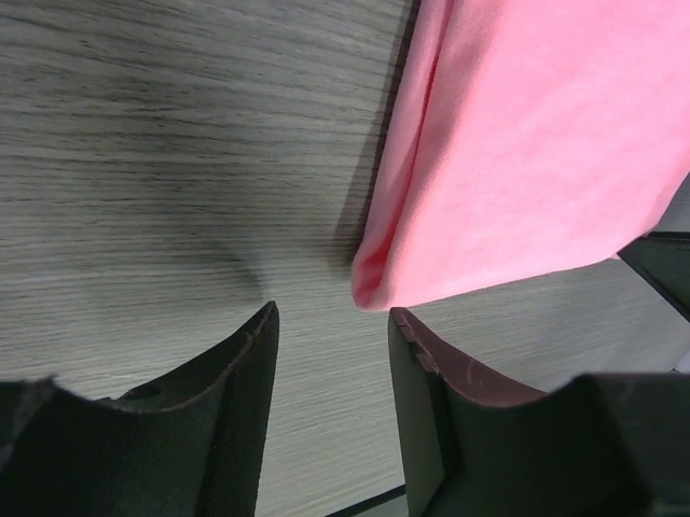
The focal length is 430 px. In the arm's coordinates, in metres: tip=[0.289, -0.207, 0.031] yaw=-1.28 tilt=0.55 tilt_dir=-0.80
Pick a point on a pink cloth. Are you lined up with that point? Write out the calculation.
Pink cloth: at (537, 150)
Going straight down, the gripper lands at: (313, 282)
Gap right in the picture ≈ 0.085 m
Gap up in the picture ≈ 0.044 m
Picture right, in the arm's axes = (cos(yaw), sin(yaw)) = (cos(-1.28), sin(-1.28)) = (0.287, -0.958)
Picture up, in the arm's axes = (-sin(yaw), cos(yaw)) = (0.958, 0.287)
Move = gap right × picture right + gap up × picture up = 0.085 × (0.287, -0.958) + 0.044 × (0.958, 0.287) = (0.067, -0.069) m
Goal = tip + move = (0.289, -0.207) + (0.067, -0.069) = (0.356, -0.276) m
Length of the move = √(0.067² + (-0.069)²) = 0.096 m
Lined up (within 0.02 m)? 0.096 ≥ 0.02, so no
